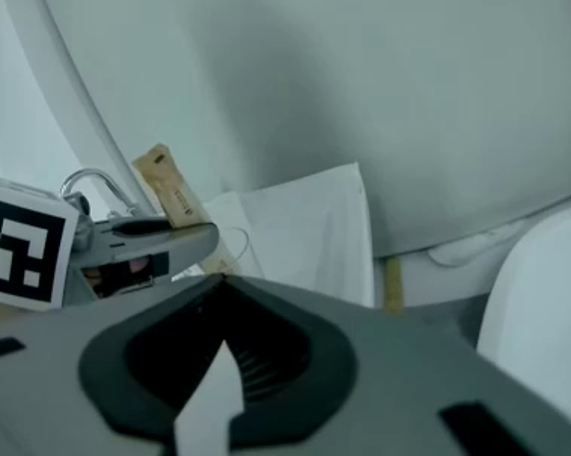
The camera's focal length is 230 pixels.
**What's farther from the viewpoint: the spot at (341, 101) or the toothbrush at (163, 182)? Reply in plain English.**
Probably the spot at (341, 101).

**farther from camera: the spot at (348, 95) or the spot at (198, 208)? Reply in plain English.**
The spot at (348, 95) is deeper.

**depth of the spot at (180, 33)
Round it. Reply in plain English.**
Depth: 36 centimeters.

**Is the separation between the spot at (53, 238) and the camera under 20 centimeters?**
Yes

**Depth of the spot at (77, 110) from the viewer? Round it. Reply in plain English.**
Close to 51 centimeters.

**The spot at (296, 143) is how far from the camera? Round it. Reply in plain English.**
Maybe 50 centimeters.

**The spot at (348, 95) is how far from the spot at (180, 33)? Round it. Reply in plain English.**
Roughly 42 centimeters.

